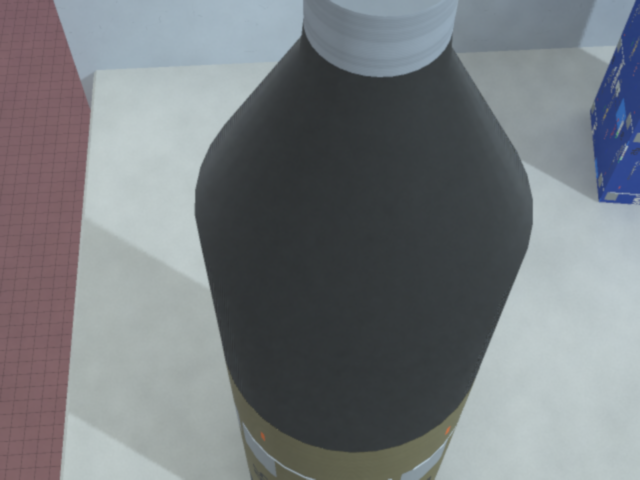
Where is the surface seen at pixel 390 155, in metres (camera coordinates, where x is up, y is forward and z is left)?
(0.017, 0.183, -0.015)

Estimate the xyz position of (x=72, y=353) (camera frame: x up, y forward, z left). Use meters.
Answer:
(-0.059, 0.461, 0.128)

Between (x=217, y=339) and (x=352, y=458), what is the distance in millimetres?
196

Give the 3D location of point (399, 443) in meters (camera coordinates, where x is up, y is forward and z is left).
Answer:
(-0.063, 0.275, -0.025)

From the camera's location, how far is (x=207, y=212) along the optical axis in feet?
0.726

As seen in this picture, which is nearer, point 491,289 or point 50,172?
point 491,289

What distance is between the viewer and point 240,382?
275mm

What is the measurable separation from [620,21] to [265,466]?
1.232 feet

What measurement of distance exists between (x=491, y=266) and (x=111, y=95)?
39.0 centimetres

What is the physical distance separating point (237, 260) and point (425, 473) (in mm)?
156

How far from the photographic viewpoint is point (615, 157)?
0.482 meters

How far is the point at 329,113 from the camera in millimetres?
181

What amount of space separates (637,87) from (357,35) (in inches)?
13.02

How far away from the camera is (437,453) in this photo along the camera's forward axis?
0.319 m

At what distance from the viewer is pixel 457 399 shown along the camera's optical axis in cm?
27.3

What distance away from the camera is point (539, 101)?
54.8cm

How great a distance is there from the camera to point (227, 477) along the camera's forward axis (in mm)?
427

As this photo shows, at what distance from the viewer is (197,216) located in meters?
0.227

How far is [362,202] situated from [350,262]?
0.015m

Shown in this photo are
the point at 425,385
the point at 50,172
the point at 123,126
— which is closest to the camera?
the point at 425,385

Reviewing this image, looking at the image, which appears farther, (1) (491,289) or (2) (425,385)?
(2) (425,385)

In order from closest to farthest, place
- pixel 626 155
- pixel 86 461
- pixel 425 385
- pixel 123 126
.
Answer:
pixel 425 385 < pixel 86 461 < pixel 626 155 < pixel 123 126
